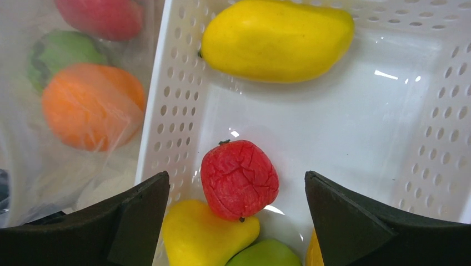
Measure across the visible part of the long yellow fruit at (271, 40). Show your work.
True size ≈ 11.2 cm
Endpoints: (203, 32), (346, 50)
Apparent size = √((346 − 203)² + (50 − 32)²) = 144 px
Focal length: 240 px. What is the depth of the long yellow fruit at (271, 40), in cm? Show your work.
Distance = focal length × true size / apparent size = 240 × 11.2 / 144 = 18.7 cm
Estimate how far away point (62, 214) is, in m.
0.326
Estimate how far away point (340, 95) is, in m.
0.215
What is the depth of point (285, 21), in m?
0.173
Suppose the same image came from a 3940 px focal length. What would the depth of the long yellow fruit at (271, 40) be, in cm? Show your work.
Distance = focal length × true size / apparent size = 3940 × 11.2 / 144 = 306.4 cm
